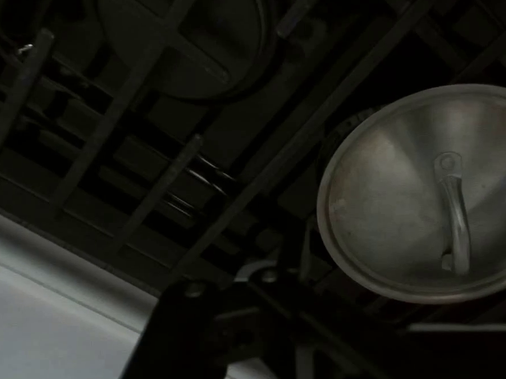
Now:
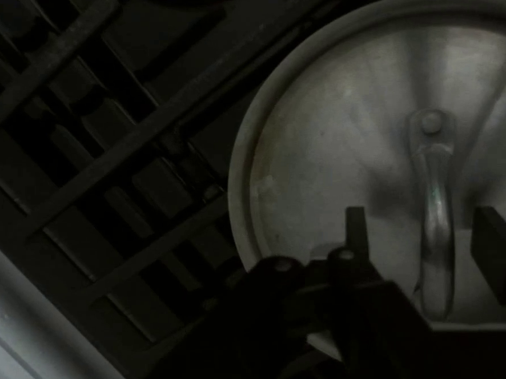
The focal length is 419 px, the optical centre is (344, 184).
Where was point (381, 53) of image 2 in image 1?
[380, 136]
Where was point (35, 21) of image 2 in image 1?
[140, 151]
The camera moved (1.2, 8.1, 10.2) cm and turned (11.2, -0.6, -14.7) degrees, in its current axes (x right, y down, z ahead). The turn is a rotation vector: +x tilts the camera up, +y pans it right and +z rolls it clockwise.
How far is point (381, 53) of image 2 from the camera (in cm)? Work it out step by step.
In image 1: (380, 136)
Lens distortion: small
Corrected for the turn = (380, 136) rotated by (-11.2, 0.6, 14.7) degrees = (385, 229)
Parallax in y = 229 − 53 = 176 px
Pixels from centre = 229 − 184 = 45 px
Depth = (focal length × move down − pixels from centre × move ahead) / parallax = (419 × 8.1 − 45 × 10.2) / 176 = (3393.9 − 459) / 176 = 2934.9 / 176 = 16.7 cm
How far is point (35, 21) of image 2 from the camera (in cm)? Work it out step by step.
In image 1: (140, 151)
Lens distortion: small
Corrected for the turn = (140, 151) rotated by (-11.2, 0.6, 14.7) degrees = (151, 183)
Parallax in y = 183 − 21 = 162 px
Pixels from centre = 183 − 184 = -1 px
Depth = (focal length × move down − pixels from centre × move ahead) / parallax = (419 × 8.1 − (-1) × 10.2) / 162 = (3393.9 − (-10.2)) / 162 = 3404.1 / 162 = 21.0 cm
